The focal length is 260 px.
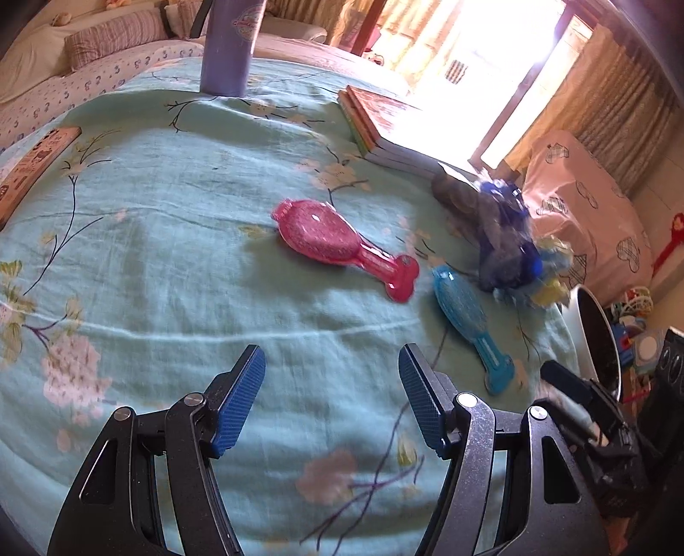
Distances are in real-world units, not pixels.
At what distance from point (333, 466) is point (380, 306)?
0.10 meters

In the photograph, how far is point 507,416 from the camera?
2.58 inches

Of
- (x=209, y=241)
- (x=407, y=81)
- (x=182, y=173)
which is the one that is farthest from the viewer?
(x=407, y=81)

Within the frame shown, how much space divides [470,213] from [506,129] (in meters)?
2.12

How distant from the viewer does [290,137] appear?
0.753 feet

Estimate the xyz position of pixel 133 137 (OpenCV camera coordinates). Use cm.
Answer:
(-19.2, -14.0, 17.7)

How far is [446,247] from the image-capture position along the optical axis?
22.0 cm

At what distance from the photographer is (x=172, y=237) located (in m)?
0.14

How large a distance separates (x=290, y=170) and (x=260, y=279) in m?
0.11

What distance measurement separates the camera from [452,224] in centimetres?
24.4

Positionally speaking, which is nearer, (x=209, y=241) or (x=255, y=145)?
(x=209, y=241)

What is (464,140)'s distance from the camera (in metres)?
2.11

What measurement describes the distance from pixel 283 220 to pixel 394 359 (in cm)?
10.7

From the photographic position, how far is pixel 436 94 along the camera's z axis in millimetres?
2475

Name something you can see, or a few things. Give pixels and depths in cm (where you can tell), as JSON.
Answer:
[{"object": "bedspread", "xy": [171, 278], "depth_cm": 12.8}, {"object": "pink brush", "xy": [342, 244], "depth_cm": 16.2}, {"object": "white bin", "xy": [594, 338]}, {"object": "blue brush", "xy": [470, 325], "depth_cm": 16.3}]

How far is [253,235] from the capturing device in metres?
0.16

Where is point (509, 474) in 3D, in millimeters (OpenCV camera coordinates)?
(57, 61, 51)

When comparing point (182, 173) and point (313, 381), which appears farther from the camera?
point (182, 173)
